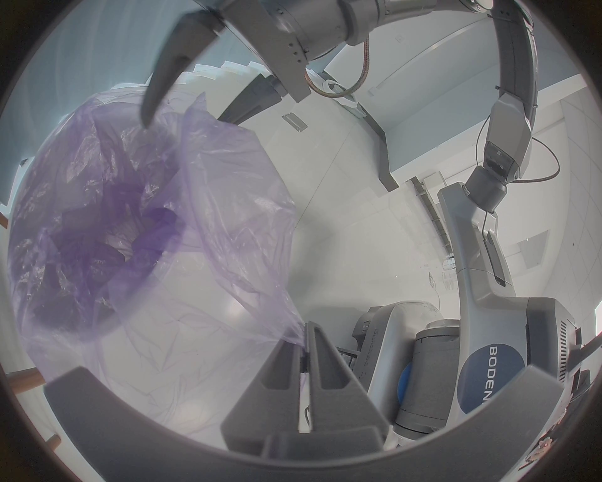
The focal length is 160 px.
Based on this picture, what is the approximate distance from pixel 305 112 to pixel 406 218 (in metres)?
1.048

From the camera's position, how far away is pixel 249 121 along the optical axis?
521 millimetres

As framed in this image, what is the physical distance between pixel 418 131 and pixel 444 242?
6.007ft

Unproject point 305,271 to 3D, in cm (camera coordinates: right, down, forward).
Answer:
(1.1, 8.8, 47.8)

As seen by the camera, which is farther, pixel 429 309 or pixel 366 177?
pixel 366 177

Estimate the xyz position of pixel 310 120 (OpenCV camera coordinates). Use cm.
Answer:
(4.9, -65.7, 75.9)

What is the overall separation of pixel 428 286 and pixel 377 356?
3.960ft

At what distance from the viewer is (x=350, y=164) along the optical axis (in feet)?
2.775

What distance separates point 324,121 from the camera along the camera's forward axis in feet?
2.810

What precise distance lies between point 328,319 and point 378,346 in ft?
0.739

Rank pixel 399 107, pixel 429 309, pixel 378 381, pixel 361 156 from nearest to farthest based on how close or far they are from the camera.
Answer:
pixel 378 381, pixel 429 309, pixel 361 156, pixel 399 107

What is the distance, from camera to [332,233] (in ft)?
1.920

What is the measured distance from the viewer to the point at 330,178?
0.683 m

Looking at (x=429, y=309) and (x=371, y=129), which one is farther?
(x=371, y=129)

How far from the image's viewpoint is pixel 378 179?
1043mm

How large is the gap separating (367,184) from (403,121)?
52.04 inches

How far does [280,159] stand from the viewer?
0.551 m

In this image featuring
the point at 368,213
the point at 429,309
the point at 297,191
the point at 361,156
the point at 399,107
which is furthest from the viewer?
the point at 399,107

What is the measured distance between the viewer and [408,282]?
853 millimetres

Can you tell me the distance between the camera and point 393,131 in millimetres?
1412

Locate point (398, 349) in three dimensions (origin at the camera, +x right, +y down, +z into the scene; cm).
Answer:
(18.3, 20.2, 24.3)

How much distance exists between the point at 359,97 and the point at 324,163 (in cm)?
155.9

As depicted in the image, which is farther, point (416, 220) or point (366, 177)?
point (416, 220)
